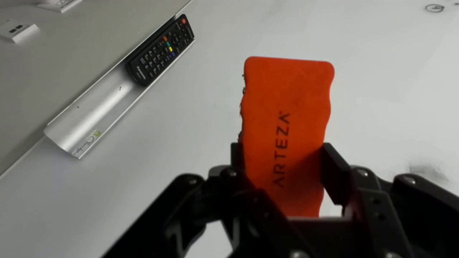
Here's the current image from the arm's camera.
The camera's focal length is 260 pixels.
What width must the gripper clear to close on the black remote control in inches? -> 2.2
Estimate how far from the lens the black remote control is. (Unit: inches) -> 18.5
